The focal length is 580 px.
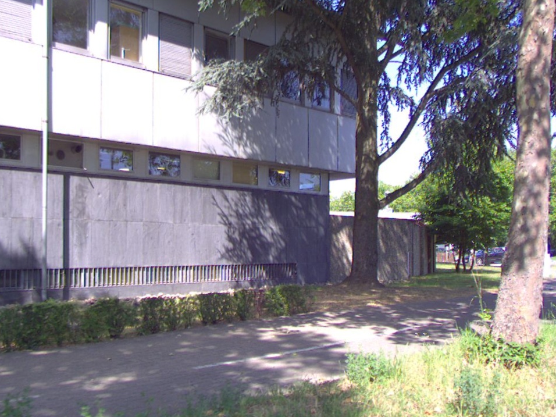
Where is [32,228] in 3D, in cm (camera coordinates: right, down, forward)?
(-563, 44, 1268)

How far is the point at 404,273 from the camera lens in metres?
23.6

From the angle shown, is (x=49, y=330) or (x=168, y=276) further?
(x=168, y=276)

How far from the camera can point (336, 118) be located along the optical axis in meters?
20.0

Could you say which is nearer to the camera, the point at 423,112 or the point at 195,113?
the point at 195,113

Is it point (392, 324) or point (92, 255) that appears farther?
point (92, 255)

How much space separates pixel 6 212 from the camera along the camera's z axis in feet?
40.2

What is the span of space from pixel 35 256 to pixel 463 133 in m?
12.3

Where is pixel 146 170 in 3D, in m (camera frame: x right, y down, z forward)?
(-3.49, -0.97, 15.07)

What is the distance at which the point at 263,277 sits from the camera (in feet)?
58.9

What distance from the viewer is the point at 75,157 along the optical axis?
1362 centimetres

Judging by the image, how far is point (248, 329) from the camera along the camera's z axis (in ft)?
31.0

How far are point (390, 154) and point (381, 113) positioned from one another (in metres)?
3.21

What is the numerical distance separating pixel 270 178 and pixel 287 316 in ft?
39.3

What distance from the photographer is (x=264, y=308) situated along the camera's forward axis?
38.4ft

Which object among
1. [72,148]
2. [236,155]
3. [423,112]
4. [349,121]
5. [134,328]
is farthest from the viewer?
[349,121]

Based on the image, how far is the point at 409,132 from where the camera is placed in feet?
55.6

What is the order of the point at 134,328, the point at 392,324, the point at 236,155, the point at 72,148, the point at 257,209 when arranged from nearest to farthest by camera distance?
1. the point at 134,328
2. the point at 392,324
3. the point at 72,148
4. the point at 236,155
5. the point at 257,209

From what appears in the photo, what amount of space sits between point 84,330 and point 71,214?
5806 mm

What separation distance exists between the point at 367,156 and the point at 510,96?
406 cm

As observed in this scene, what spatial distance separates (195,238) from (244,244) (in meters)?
1.86

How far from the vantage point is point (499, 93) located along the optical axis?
1526 cm

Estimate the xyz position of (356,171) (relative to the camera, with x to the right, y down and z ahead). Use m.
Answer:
(2.27, -1.02, 17.42)
